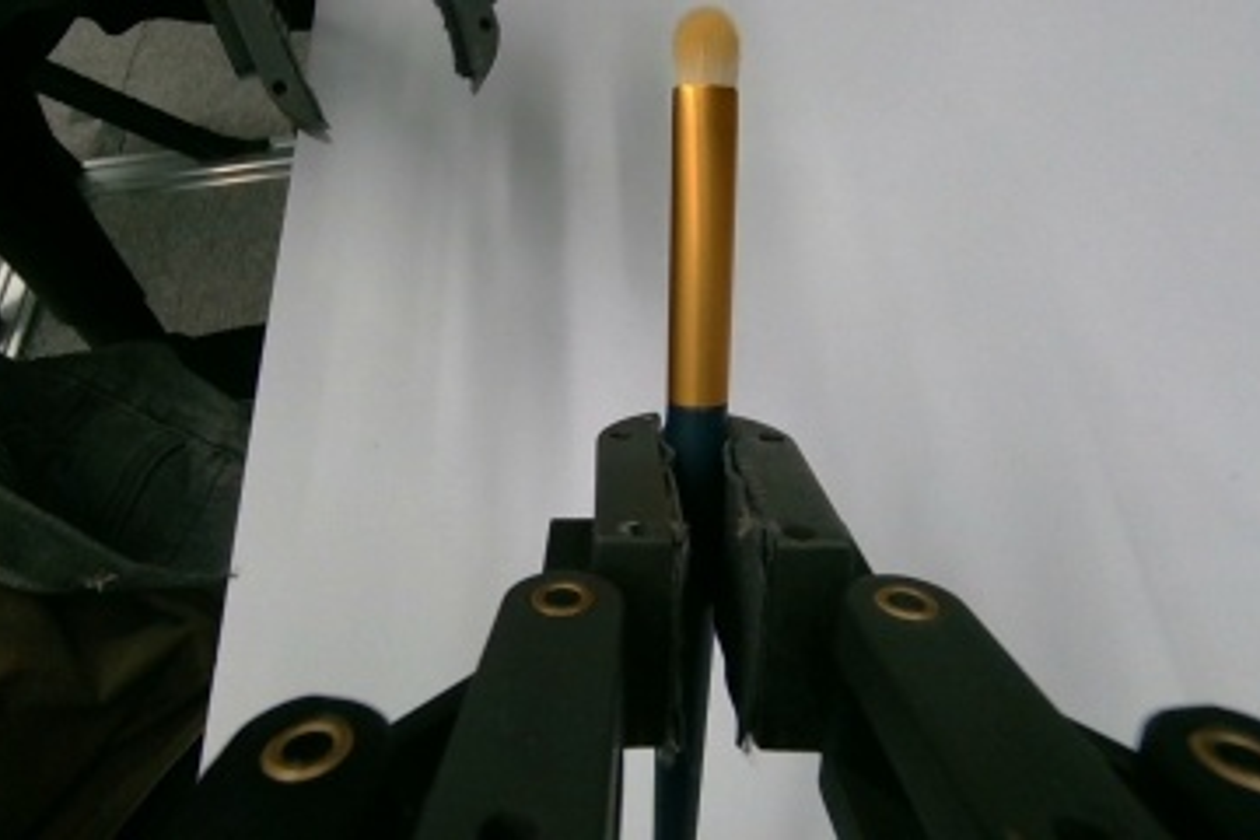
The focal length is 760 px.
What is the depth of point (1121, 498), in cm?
21.6
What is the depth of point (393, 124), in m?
0.324
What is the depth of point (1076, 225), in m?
0.260
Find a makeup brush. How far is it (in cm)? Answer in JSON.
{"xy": [708, 47], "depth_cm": 8.6}
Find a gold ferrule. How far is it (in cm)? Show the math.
Position in the image: (701, 211)
Edges: (699, 404), (705, 89)
Size in pixels = sqrt((705 - 699)^2 + (404 - 89)^2) = 315 px
True size: about 3.6 cm
Depth = focal length * true size / size in pixels = 760 * 3.6 / 315 = 8.7 cm
